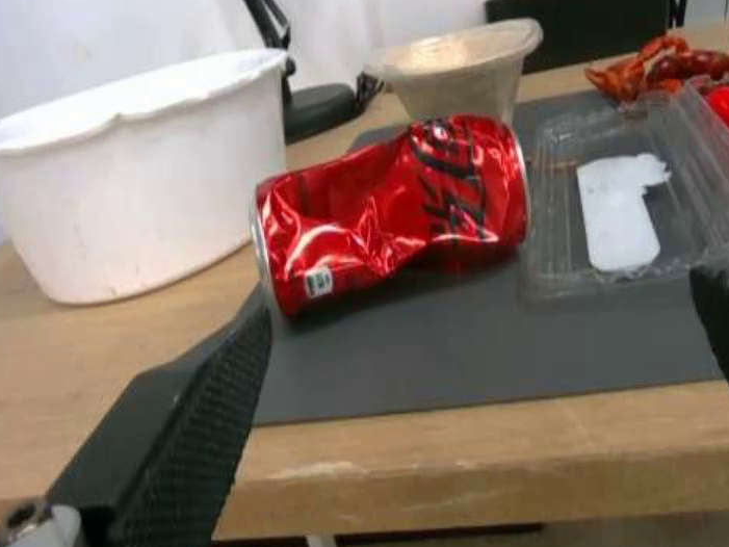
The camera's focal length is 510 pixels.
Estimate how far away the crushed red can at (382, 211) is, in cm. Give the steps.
True size ≈ 13.5 cm
Edge pixels: (255, 245), (524, 174)
Size in pixels = √((524 − 255)² + (245 − 174)²) = 278 px
Distance = focal length × true size / size in pixels = 510 × 13.5 / 278 = 24.8 cm
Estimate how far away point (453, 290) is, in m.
0.263
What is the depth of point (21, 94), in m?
0.849
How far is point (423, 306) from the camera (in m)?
0.258
